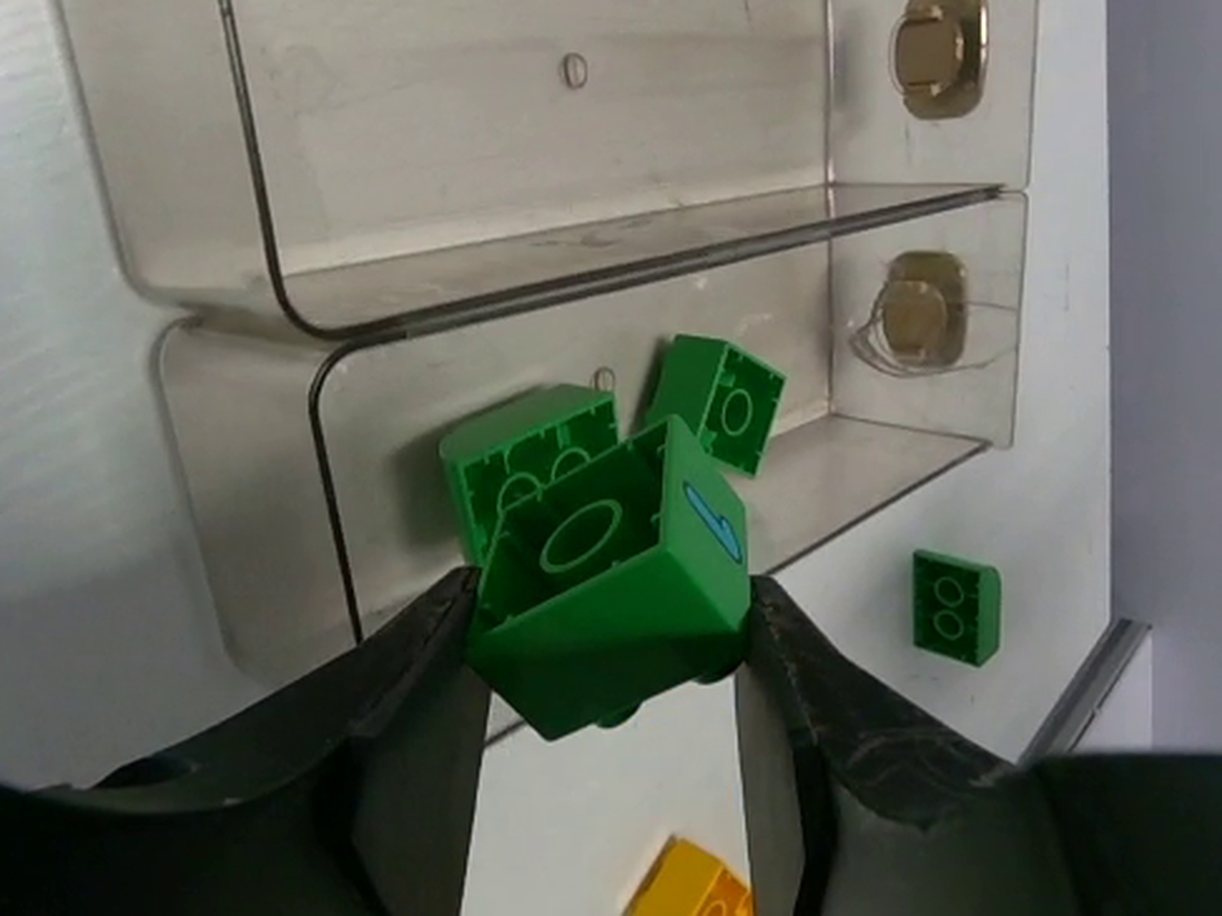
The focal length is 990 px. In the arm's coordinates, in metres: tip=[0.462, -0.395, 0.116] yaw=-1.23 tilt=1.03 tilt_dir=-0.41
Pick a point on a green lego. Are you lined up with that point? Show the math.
Green lego: at (613, 598)
Going straight down, the gripper lands at: (303, 502)
Error right in the picture ≈ -0.020 m (as if seen from straight overhead; perspective puts the point's pixel right of the landing spot)
Error up in the picture ≈ 0.009 m (as if seen from straight overhead; perspective puts the point's pixel below the landing spot)
Picture right, in the arm's axes = (cos(yaw), sin(yaw)) = (cos(-1.23), sin(-1.23)) = (0.334, -0.942)
Picture up, in the arm's axes = (-sin(yaw), cos(yaw)) = (0.942, 0.334)
Move = error right × picture right + error up × picture up = -0.020 × (0.334, -0.942) + 0.009 × (0.942, 0.334) = (0.002, 0.022) m
Target = tip + move = (0.462, -0.395) + (0.002, 0.022) = (0.464, -0.373) m
Length of the move = √(0.002² + 0.022²) = 0.022 m
Lined up (within 0.02 m)? 0.022 ≥ 0.02, so no
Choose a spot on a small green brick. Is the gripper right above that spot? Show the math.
Small green brick: at (954, 593)
Going straight down, the gripper lands at: (303, 502)
Error right in the picture ≈ 0.280 m
Error up in the picture ≈ -0.083 m
Picture right, in the arm's axes = (cos(yaw), sin(yaw)) = (cos(-1.23), sin(-1.23)) = (0.334, -0.942)
Picture up, in the arm's axes = (-sin(yaw), cos(yaw)) = (0.942, 0.334)
Move = error right × picture right + error up × picture up = 0.280 × (0.334, -0.942) + (-0.083) × (0.942, 0.334) = (0.015, -0.291) m
Target = tip + move = (0.462, -0.395) + (0.015, -0.291) = (0.477, -0.686) m
Length of the move = √(0.015² + (-0.291)²) = 0.291 m
Lined up (within 0.02 m)? 0.291 ≥ 0.02, so no
